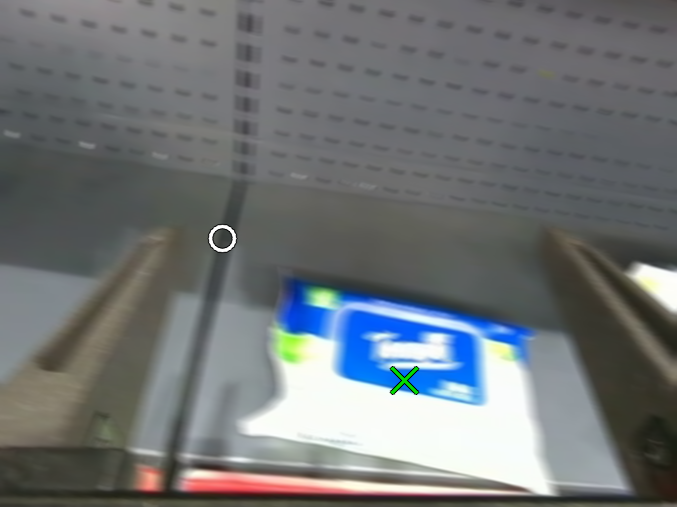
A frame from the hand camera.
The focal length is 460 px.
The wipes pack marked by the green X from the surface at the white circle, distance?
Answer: 220 mm
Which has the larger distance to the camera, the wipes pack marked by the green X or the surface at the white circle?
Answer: the surface at the white circle
